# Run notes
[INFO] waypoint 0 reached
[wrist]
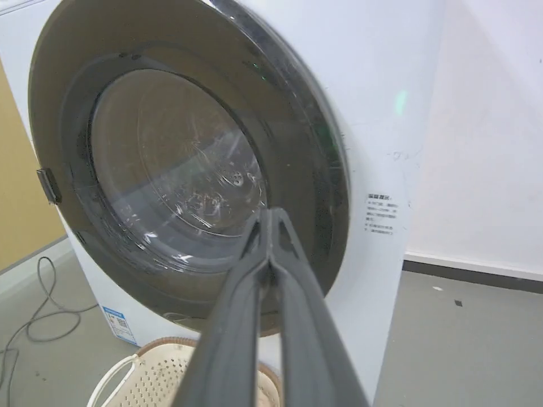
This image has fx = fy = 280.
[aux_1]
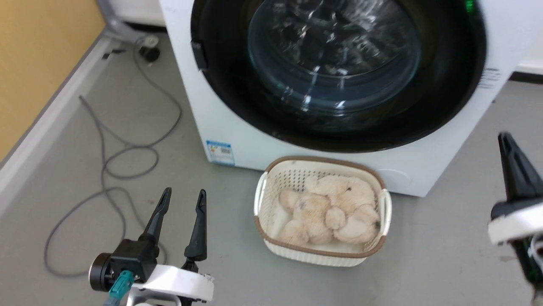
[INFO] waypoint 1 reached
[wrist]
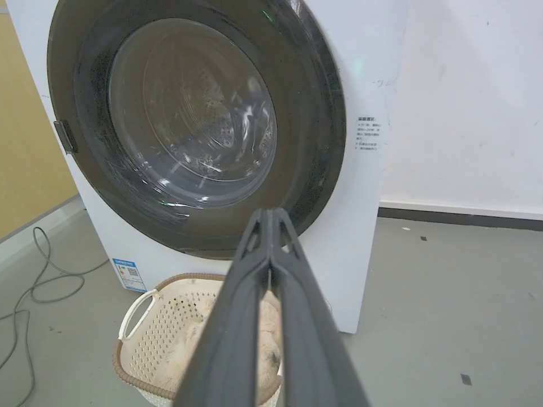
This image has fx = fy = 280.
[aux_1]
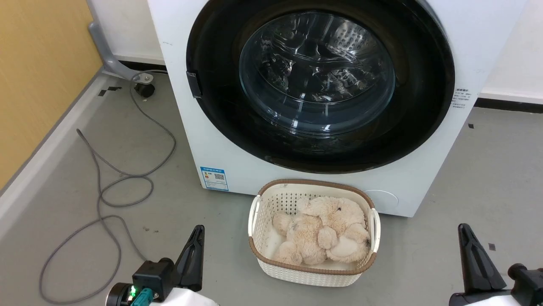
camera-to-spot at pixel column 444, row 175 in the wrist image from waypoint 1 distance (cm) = 88.1
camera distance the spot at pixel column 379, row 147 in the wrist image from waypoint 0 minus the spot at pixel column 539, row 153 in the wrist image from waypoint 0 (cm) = -37.1
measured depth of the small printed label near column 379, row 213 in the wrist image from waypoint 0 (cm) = 29.5
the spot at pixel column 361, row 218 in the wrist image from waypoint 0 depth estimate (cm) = 30.5
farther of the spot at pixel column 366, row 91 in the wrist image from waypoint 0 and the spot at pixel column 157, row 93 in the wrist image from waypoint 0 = spot at pixel column 157, row 93 in the wrist image from waypoint 0
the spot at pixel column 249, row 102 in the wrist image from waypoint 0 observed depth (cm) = 25.4
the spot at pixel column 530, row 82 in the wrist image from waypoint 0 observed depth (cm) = 58.9
